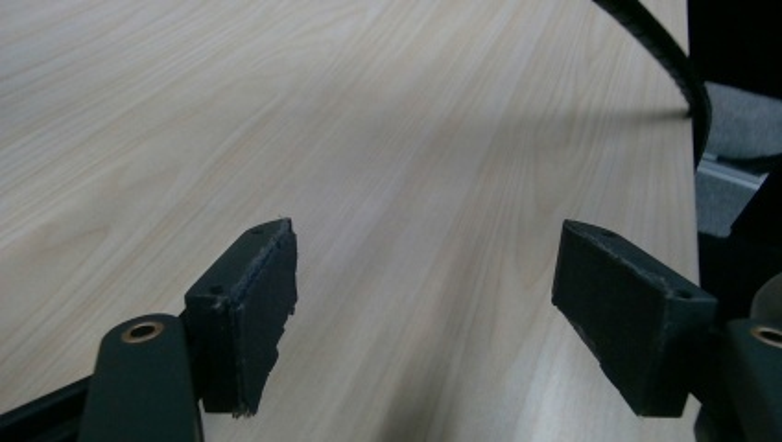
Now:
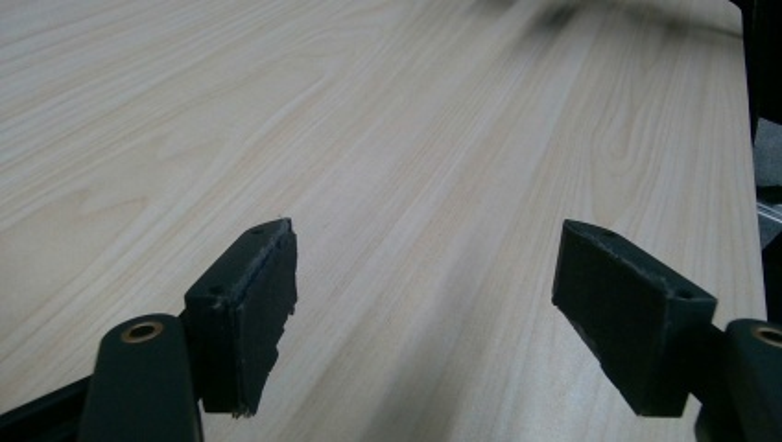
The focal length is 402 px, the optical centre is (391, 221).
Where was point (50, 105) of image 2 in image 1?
[16, 147]
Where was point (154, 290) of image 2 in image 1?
[116, 310]
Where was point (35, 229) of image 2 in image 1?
[4, 264]
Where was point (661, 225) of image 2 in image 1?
[601, 208]
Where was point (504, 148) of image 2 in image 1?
[450, 148]
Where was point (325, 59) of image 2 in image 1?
[278, 79]
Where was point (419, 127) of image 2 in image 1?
[368, 136]
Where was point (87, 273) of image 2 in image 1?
[54, 301]
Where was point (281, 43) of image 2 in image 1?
[235, 67]
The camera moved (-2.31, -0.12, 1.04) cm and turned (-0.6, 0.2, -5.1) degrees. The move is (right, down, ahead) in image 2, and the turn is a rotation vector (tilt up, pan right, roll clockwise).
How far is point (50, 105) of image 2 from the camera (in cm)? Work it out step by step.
Same point in image 1: (16, 147)
Lens distortion: small
Without the rotation = (16, 147) rotated by (0.6, -0.2, 5.1) degrees = (21, 109)
Disparity in x = 21 − 50 = -29 px
Pixels from centre = 21 − 391 = -370 px
Depth = (focal length × move right − pixels from centre × move ahead) / disparity = (402 × (-2.31) − (-370) × 1.04) / (-29) = (-928.62 − (-384.8)) / (-29) = -543.82 / (-29) = 18.8 cm
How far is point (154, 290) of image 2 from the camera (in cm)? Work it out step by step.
Same point in image 1: (116, 310)
Lens distortion: small
Without the rotation = (116, 310) rotated by (0.6, -0.2, 5.1) degrees = (108, 281)
Disparity in x = 108 − 154 = -46 px
Pixels from centre = 108 − 391 = -283 px
Depth = (focal length × move right − pixels from centre × move ahead) / disparity = (402 × (-2.31) − (-283) × 1.04) / (-46) = (-928.62 − (-294.32)) / (-46) = -634.3 / (-46) = 13.8 cm
